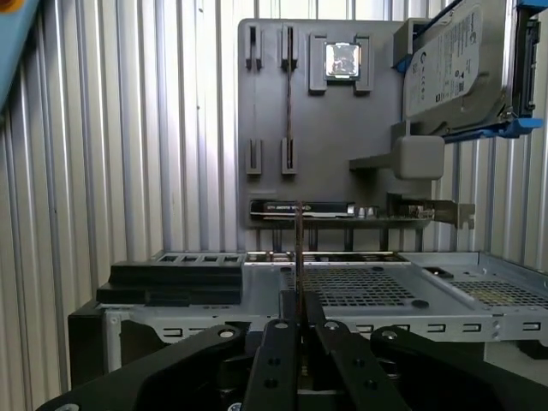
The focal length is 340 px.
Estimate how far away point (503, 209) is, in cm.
37.5
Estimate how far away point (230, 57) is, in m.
0.348
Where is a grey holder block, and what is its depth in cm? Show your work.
Pixel: (415, 157)
Edge pixels: (396, 176), (397, 139)
Span in the image = √((397 − 396)² + (176 − 139)²) = 37 px
Real span ≈ 2.5 cm
Distance from the camera = focal length × real span / span in the image = 340 × 2.5 / 37 = 23.0 cm
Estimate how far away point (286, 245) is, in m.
0.367
